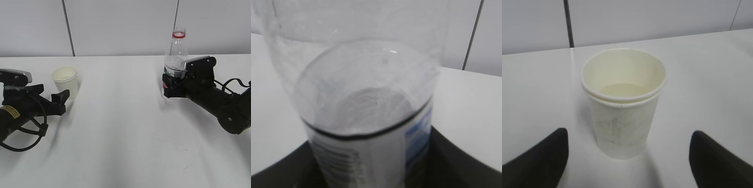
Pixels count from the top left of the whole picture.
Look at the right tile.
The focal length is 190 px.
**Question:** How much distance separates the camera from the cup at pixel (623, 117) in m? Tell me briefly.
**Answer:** Roughly 0.137 metres.

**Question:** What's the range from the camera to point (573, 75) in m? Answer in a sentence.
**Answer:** That's 0.290 metres.

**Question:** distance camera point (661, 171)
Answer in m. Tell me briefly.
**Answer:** Roughly 0.172 metres from the viewpoint.

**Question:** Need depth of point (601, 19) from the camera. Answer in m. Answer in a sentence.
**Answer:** The depth is 0.358 metres.

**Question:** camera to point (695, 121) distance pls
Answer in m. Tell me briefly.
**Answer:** 0.222 metres.

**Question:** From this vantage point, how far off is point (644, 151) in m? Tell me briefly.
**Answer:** Roughly 0.188 metres from the viewpoint.

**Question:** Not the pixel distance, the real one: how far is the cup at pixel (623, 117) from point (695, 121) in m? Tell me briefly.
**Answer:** ~0.119 metres

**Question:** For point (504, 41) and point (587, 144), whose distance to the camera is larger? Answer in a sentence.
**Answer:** That would be point (504, 41).

